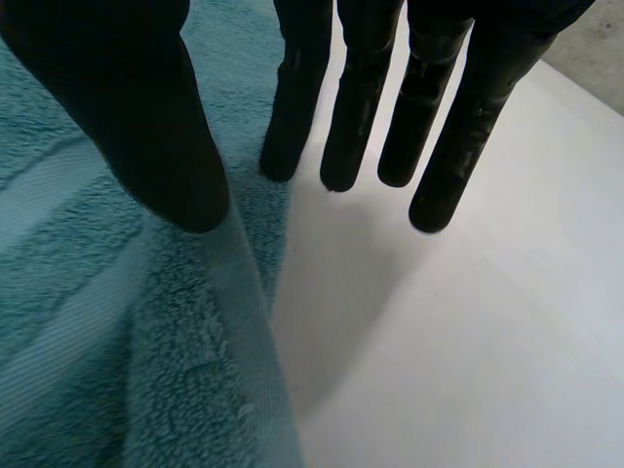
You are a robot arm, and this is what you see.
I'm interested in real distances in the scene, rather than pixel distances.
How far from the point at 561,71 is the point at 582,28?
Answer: 2.4 inches
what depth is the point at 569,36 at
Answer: 22.8 inches
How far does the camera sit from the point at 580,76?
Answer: 23.2 inches
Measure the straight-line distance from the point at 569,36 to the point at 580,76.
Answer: 2.4 inches
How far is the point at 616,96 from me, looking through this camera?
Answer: 22.4 inches
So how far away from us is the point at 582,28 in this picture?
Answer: 22.3 inches
